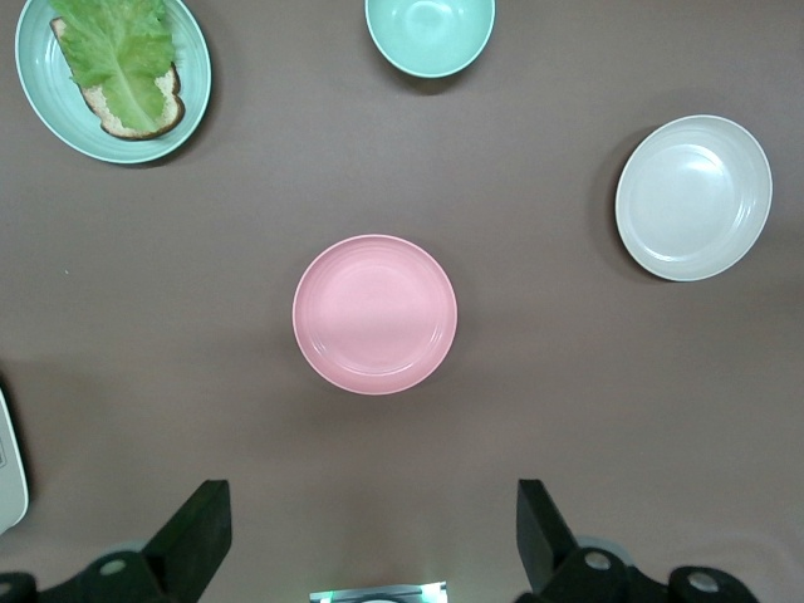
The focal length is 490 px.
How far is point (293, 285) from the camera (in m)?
0.598
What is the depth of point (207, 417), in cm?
62.5
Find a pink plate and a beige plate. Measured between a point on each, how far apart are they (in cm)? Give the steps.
Pink plate: pixel (374, 315), depth ≈ 60.8 cm
Beige plate: pixel (694, 196), depth ≈ 60.0 cm
Gap in the image plane ≈ 42.3 cm
Depth gap = 60.8 − 60.0 = 0.8 cm
Distance = √(gap in the image plane² + depth gap²) = √(42.3² + 0.8²) = 42.3 cm
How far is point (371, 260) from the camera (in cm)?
59.3
